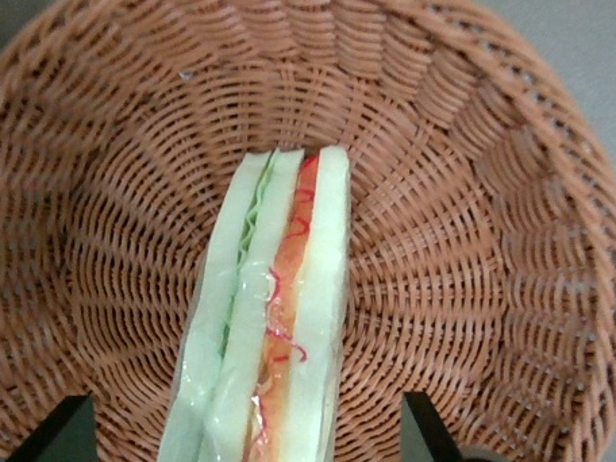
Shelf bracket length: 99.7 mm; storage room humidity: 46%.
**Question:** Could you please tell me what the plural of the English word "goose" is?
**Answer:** The plural of "goose" is "geese".

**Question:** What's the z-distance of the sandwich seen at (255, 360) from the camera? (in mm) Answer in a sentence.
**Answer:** The sandwich seen at (255, 360) sits about 166 mm away.

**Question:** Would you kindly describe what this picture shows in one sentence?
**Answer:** A wrapped sandwich with pale bread and colourful layers lies in a round woven basket, with the dark tips of a gripper at the bottom edge.

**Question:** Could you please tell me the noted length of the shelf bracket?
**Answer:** The shelf bracket's noted length is 99.7 mm.

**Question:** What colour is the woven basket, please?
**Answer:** The basket is brown.

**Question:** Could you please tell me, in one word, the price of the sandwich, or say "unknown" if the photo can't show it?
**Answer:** Unknown

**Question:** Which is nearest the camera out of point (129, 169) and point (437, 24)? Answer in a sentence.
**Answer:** The nearer one is point (437, 24).

